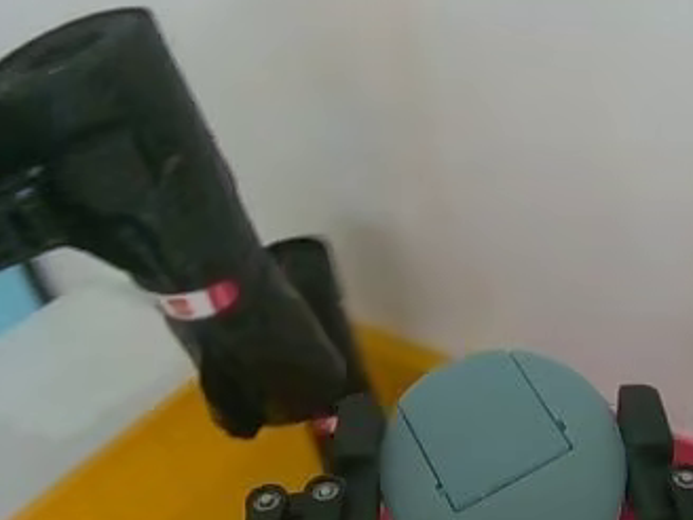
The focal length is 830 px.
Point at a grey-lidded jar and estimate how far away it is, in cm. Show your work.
Pixel: (508, 423)
Edge pixels: (380, 477), (625, 466)
Span in the image = sqrt((625 - 380)^2 + (477 - 466)^2) = 245 px
Actual span ≈ 4.5 cm
Depth = focal length * actual span / span in the image = 830 * 4.5 / 245 = 15.2 cm
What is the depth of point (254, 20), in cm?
43.0
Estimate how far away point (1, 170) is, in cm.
22.1
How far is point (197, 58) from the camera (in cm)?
48.1
